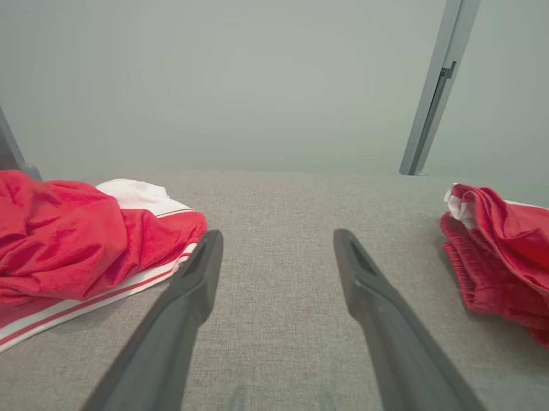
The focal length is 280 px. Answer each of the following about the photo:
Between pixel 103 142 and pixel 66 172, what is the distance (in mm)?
153

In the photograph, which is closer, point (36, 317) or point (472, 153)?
point (36, 317)

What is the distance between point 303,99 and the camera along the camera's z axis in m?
0.639

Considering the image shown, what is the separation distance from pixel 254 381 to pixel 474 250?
187 mm

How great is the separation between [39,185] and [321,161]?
57.8 centimetres

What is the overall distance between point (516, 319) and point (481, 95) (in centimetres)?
64.6

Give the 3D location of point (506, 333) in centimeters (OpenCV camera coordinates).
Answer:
(16.4, 9.0, 18.2)

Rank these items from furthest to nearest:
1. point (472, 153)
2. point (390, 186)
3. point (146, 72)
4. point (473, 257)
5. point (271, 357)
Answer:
1. point (472, 153)
2. point (146, 72)
3. point (390, 186)
4. point (473, 257)
5. point (271, 357)

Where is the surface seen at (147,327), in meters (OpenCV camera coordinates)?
(-0.029, 0.028, 0.064)

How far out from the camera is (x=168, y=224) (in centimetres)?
25.5

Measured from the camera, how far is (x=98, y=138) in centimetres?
70.0

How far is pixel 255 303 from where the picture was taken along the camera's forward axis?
206 millimetres

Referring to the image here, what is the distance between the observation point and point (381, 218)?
0.995ft

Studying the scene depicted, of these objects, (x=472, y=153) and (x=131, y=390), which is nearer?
(x=131, y=390)

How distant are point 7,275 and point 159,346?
0.193 m

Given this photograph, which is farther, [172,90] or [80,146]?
[80,146]

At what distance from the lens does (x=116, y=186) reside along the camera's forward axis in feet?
1.060

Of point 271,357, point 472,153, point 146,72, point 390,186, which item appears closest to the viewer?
point 271,357

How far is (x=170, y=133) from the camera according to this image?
688 millimetres

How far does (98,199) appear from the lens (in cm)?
29.1

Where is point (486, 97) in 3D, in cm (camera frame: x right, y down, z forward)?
(49.1, -25.2, 62.8)

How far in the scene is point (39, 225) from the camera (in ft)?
0.701

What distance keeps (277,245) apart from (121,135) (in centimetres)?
60.8
